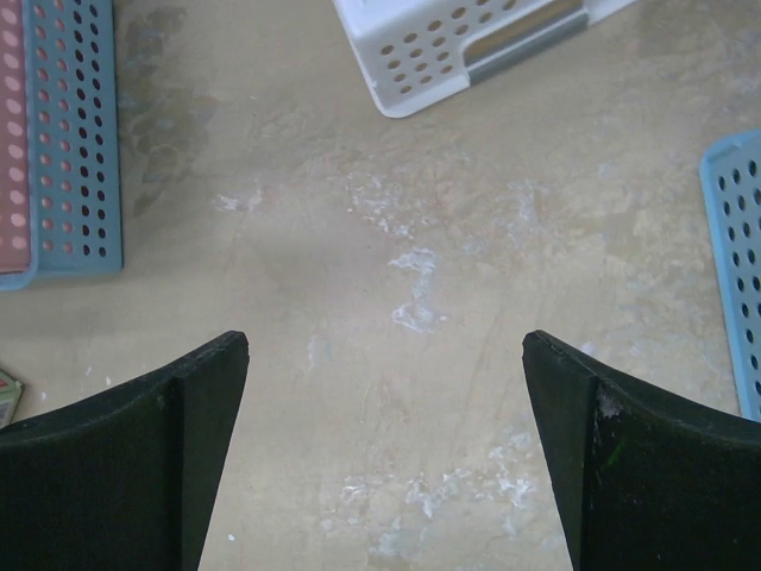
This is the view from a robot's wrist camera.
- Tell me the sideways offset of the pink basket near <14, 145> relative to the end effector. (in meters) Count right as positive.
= -0.242
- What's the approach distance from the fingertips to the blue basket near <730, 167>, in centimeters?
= 13.2
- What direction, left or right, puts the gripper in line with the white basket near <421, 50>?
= right
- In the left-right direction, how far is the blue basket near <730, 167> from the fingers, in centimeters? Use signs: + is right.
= 19.1
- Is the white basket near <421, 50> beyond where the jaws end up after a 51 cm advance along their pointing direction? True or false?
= false
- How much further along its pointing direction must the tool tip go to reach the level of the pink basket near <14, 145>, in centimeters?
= 18.1
